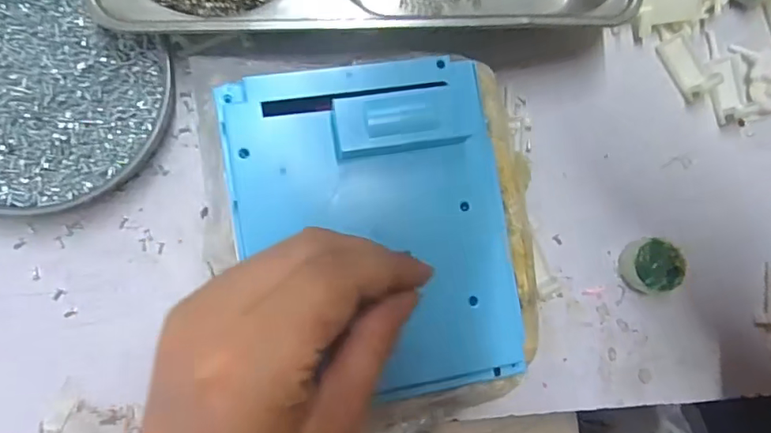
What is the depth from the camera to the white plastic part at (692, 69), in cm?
31.6
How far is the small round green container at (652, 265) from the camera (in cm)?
30.8
